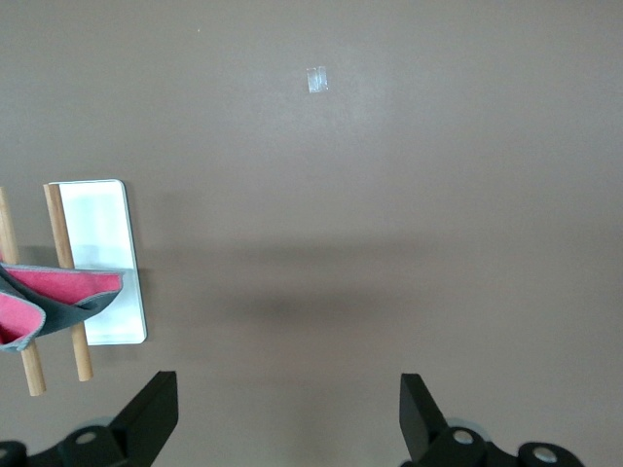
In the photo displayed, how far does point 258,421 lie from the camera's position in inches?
22.91

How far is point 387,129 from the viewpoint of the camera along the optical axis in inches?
19.41

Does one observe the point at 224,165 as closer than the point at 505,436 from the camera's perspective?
Yes

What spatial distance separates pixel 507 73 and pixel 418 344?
38.5cm

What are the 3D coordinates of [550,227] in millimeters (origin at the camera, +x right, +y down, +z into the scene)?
(323, -14, 512)

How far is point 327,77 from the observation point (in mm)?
482

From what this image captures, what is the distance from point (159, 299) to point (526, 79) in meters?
0.579

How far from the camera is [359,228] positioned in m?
0.519

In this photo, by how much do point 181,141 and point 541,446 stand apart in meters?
0.503

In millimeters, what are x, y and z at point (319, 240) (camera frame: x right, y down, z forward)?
(7, 4, 524)

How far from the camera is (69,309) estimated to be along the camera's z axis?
0.417 meters

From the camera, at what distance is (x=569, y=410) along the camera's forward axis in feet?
1.851

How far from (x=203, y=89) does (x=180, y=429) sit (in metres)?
0.510

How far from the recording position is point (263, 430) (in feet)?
1.919

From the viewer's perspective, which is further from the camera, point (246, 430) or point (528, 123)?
point (246, 430)

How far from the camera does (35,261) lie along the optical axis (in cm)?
54.0

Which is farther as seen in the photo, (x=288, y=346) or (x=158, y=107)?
(x=288, y=346)
